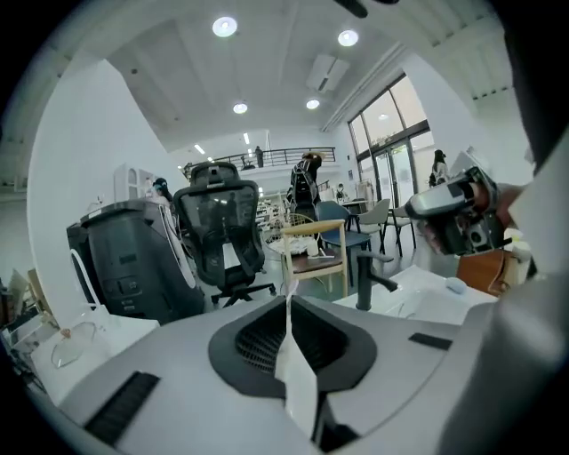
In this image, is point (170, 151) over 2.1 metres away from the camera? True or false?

true

